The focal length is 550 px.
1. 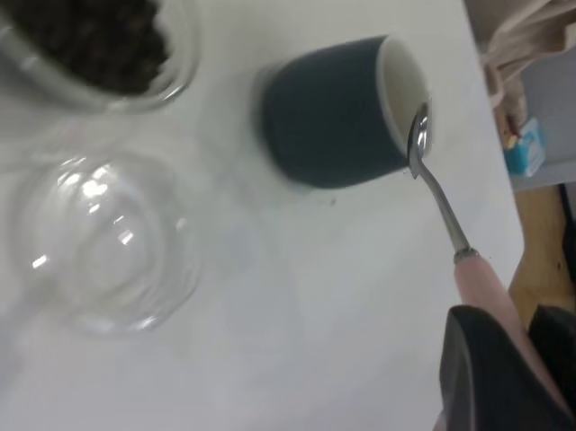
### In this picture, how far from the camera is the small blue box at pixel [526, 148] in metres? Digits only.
1.365

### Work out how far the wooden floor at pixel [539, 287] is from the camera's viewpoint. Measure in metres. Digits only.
3.185

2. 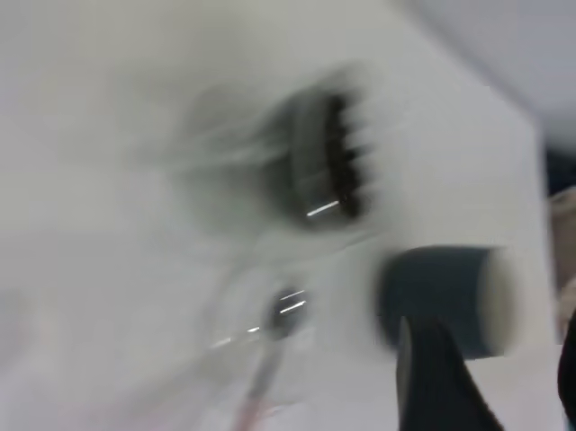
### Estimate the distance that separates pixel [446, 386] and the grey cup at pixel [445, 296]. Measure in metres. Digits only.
0.324

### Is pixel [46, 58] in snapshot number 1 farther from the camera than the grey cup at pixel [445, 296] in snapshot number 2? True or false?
false

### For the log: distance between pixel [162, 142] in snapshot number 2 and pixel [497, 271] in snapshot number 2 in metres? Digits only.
0.264

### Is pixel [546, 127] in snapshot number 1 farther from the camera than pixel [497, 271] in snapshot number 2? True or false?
true

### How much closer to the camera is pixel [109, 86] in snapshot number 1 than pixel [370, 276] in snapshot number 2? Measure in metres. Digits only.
0.273

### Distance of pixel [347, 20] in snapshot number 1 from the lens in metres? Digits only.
0.496

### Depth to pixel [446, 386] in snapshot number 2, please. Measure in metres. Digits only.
0.092

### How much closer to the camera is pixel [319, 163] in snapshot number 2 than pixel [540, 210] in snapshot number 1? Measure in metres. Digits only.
3.187

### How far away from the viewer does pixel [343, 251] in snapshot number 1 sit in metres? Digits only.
0.431

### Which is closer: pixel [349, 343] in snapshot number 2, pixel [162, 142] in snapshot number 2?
pixel [162, 142] in snapshot number 2

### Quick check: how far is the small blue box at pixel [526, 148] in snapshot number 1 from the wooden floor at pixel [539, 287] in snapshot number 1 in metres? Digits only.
2.079

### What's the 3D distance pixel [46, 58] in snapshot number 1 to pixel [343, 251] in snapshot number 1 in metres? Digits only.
0.302

